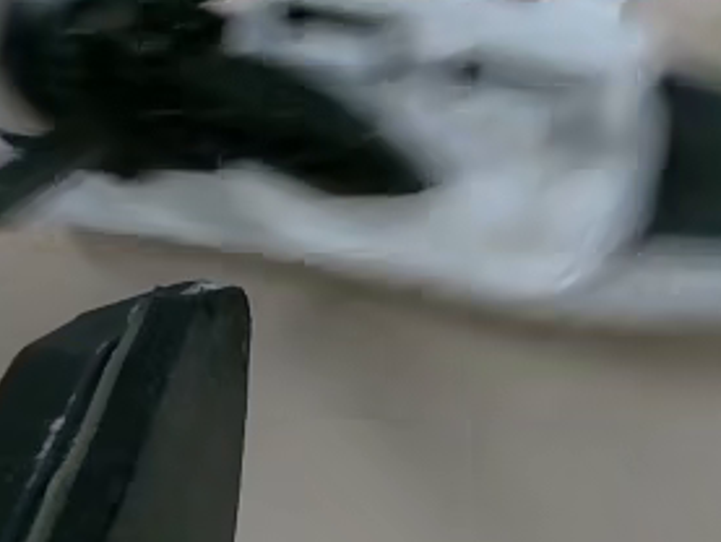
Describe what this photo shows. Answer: A dark, worn-looking finger reaches in from the lower left over a plain beige surface. Across the top is a blurry jumble of white and black shapes that is hard to identify.
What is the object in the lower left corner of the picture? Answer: It looks like a dark gripper finger with a blunt tip and a pale line running along it.
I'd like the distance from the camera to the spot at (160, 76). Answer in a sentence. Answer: The depth of the spot at (160, 76) is 245 mm.
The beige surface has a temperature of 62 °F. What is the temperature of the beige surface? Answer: The beige surface is at 62 °F.
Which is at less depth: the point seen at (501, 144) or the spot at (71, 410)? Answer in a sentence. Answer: Of the two, the point seen at (501, 144) and the spot at (71, 410), the one nearest the camera is the spot at (71, 410).
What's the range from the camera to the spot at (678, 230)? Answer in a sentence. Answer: The scene depth at the spot at (678, 230) is 229 mm.
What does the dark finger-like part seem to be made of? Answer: Plastic or rubber, by the look
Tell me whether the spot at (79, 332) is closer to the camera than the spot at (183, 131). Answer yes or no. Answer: Yes
